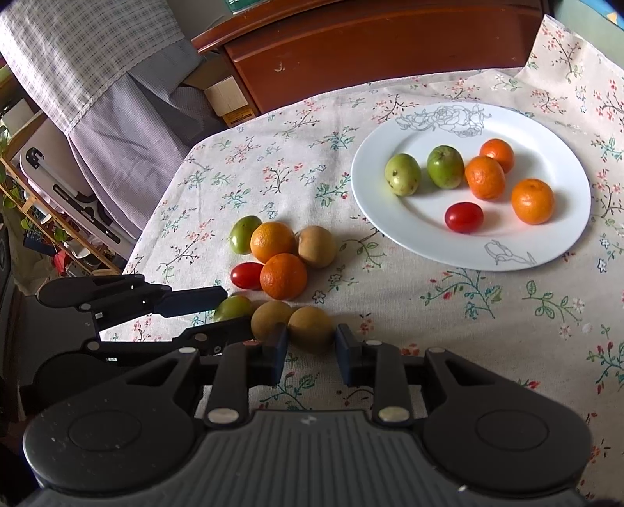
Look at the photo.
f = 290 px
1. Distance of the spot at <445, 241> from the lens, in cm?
Around 16.8 centimetres
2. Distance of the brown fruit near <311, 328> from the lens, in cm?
Around 13.9 centimetres
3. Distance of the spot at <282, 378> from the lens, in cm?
Around 16.8 centimetres
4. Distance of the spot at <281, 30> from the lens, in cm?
Around 27.6 centimetres
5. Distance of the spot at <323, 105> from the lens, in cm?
Around 34.0 centimetres
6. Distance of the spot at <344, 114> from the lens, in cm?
Around 31.3 centimetres
